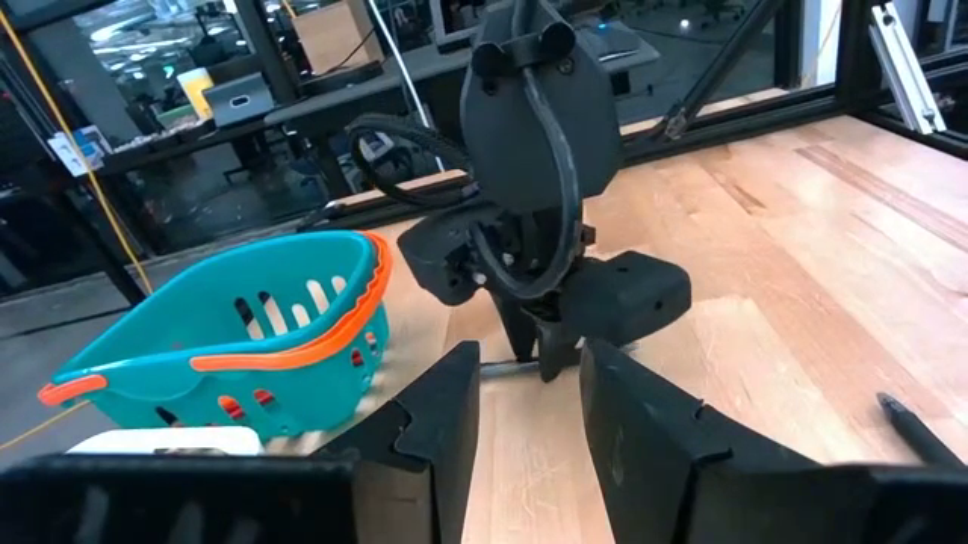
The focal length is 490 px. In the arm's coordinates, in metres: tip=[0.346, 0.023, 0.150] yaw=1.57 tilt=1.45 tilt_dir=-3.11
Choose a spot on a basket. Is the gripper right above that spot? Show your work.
Basket: pixel (247, 348)
Spot straight below the gripper: below the picture
Error right in the picture ≈ -0.176 m
Error up in the picture ≈ 0.147 m
Picture right, in the arm's axes = (cos(yaw), sin(yaw)) = (cos(1.57), sin(1.57)) = (0.001, 1.000)
Picture up, in the arm's axes = (-sin(yaw), cos(yaw)) = (-1.000, 0.001)
Move = error right × picture right + error up × picture up = -0.176 × (0.001, 1.000) + 0.147 × (-1.000, 0.001) = (-0.147, -0.176) m
New position = tip + move = (0.346, 0.023) + (-0.147, -0.176) = (0.199, -0.153) m
Distance to move = √((-0.147)² + (-0.176)²) = 0.229 m
Lined up (within 0.02 m)? 0.229 ≥ 0.02, so no
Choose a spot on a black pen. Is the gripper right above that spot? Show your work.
Black pen: pixel (909, 425)
Spot straight below the gripper: below the picture
Error right in the picture ≈ 0.159 m
Error up in the picture ≈ 0.088 m
Picture right, in the arm's axes = (cos(yaw), sin(yaw)) = (cos(1.57), sin(1.57)) = (0.001, 1.000)
Picture up, in the arm's axes = (-sin(yaw), cos(yaw)) = (-1.000, 0.001)
Move = error right × picture right + error up × picture up = 0.159 × (0.001, 1.000) + 0.088 × (-1.000, 0.001) = (-0.088, 0.159) m
New position = tip + move = (0.346, 0.023) + (-0.088, 0.159) = (0.258, 0.182) m
Distance to move = √((-0.088)² + 0.159²) = 0.182 m
Lined up (within 0.02 m)? 0.182 ≥ 0.02, so no
